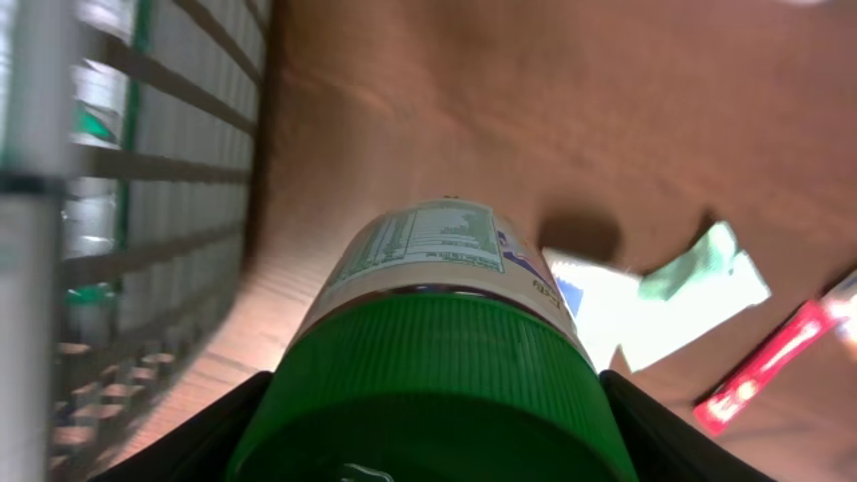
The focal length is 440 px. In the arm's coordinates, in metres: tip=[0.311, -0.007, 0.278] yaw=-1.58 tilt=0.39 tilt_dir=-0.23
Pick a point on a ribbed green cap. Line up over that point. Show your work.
Ribbed green cap: pixel (433, 388)
Where the gripper would land: (400, 253)
Gap right in the image ≈ -0.002 m
Gap up in the image ≈ 0.016 m, after correcting for the viewing angle (in raw pixels, the point is below the landing spot)
Image right, in the arm's axes = (cos(yaw), sin(yaw)) = (cos(-1.58), sin(-1.58)) = (-0.009, -1.000)
Image up, in the arm's axes = (-sin(yaw), cos(yaw)) = (1.000, -0.009)
Move = gap right × image right + gap up × image up = -0.002 × (-0.009, -1.000) + 0.016 × (1.000, -0.009) = (0.016, 0.002) m
Target = tip + move = (0.311, -0.007) + (0.016, 0.002) = (0.327, -0.005) m
Distance to move = √(0.016² + 0.002²) = 0.016 m
Lined up before moving (within 0.02 m)? 0.016 < 0.02, so yes
